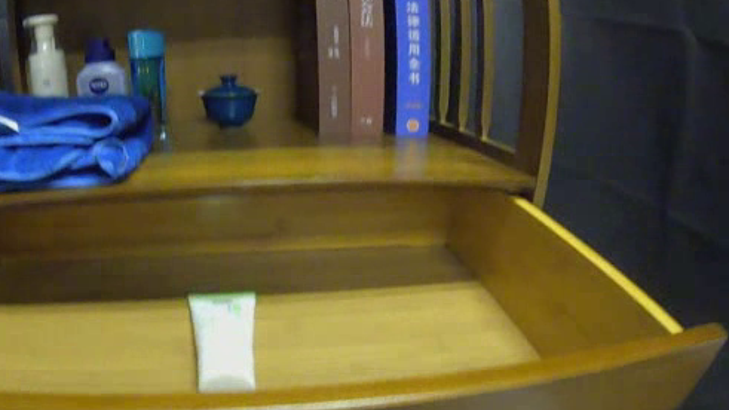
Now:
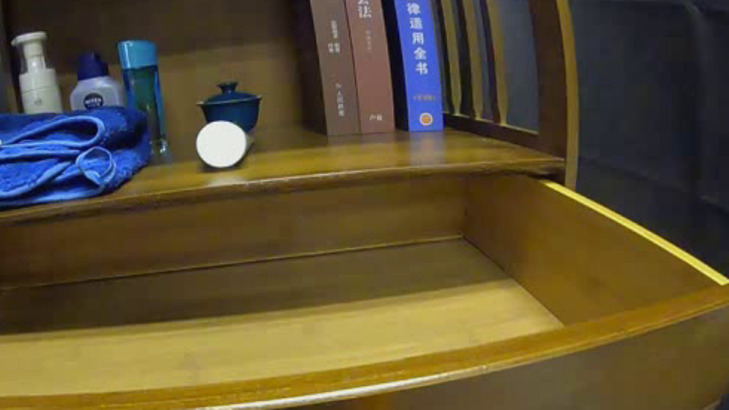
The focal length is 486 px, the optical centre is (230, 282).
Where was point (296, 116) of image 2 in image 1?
[289, 110]
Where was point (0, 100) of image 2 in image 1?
[7, 76]
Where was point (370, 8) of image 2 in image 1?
[372, 17]
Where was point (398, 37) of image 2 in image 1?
[395, 47]
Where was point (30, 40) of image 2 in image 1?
[42, 23]
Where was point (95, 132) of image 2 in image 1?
[109, 124]
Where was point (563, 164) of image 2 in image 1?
[535, 183]
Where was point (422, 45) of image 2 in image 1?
[417, 56]
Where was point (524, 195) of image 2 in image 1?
[498, 211]
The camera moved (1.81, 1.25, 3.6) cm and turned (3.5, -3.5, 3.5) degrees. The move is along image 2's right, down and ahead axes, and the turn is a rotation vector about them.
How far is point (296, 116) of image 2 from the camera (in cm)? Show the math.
In image 1: (289, 110)
Lens distortion: too large to triangulate
Depth by eye ≈ 61.1 cm
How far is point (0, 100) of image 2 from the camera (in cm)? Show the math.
In image 1: (7, 76)
Lens distortion: too large to triangulate
Depth by eye ≈ 53.4 cm
